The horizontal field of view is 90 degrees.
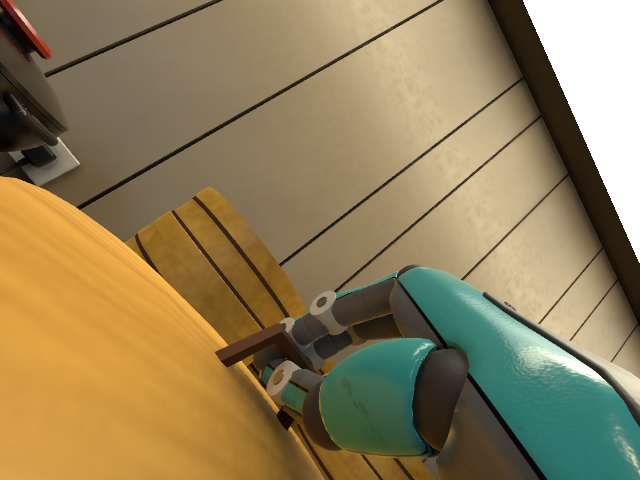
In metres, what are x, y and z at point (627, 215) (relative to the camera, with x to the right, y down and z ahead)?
(1.037, -0.083, 1.078)

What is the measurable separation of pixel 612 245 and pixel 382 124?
1.02m

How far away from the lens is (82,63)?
0.64m

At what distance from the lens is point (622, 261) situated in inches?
46.94

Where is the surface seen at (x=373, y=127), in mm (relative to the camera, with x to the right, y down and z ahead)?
(145, -305, 867)

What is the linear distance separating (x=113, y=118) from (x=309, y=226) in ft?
1.55

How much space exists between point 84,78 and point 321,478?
2.675ft

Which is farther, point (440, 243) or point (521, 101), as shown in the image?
point (521, 101)

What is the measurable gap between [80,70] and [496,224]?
1147 mm

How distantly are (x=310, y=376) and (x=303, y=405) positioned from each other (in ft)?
0.03

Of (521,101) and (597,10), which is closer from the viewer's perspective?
(597,10)

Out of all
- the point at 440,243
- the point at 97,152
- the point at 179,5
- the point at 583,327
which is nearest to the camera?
the point at 97,152

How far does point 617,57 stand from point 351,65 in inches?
28.32

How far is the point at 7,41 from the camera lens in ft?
1.11

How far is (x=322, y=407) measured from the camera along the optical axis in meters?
0.07

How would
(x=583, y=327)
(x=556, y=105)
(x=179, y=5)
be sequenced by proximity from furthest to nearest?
(x=583, y=327) > (x=556, y=105) > (x=179, y=5)

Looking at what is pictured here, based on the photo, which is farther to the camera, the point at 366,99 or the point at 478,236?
the point at 478,236

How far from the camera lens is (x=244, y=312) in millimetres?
252

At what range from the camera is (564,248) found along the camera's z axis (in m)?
1.14

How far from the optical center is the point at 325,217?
2.675ft

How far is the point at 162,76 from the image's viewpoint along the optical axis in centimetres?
68.6

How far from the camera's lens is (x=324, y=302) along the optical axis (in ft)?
0.34

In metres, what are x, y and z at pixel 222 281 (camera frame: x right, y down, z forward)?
(-0.074, 0.032, 0.244)
